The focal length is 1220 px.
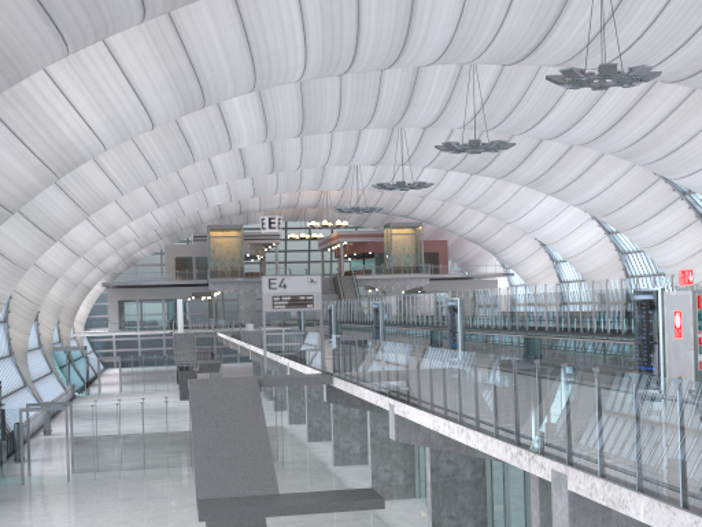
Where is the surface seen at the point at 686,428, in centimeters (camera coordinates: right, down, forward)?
(267, 132, 948)

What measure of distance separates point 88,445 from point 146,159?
17868 millimetres

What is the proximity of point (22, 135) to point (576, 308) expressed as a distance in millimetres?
21836

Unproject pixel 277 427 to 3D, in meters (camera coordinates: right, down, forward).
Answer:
(-3.05, 6.90, 51.48)

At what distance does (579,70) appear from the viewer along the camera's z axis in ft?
132

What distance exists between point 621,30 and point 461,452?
29.3 metres

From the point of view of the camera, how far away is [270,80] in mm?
48471

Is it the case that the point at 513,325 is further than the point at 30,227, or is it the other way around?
the point at 30,227

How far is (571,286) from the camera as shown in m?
31.3

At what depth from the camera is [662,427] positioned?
9.95m

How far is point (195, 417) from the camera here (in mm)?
28494

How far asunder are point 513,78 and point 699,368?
156 ft

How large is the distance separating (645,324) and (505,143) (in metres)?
39.6

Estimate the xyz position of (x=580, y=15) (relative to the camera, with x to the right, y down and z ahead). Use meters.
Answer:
(8.82, -9.50, 46.38)

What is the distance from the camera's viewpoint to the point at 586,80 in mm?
41137

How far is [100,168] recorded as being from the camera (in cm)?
6187

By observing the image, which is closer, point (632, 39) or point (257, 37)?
point (257, 37)

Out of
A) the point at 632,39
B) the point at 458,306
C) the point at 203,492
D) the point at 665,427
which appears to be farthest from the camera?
the point at 632,39

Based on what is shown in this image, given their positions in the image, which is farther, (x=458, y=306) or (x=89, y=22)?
(x=458, y=306)

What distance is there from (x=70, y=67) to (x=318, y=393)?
2540cm

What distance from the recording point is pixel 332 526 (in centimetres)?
3732

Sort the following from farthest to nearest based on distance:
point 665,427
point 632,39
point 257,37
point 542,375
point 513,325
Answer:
point 632,39 > point 257,37 > point 513,325 > point 542,375 > point 665,427

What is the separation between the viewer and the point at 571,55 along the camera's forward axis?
50.3 metres
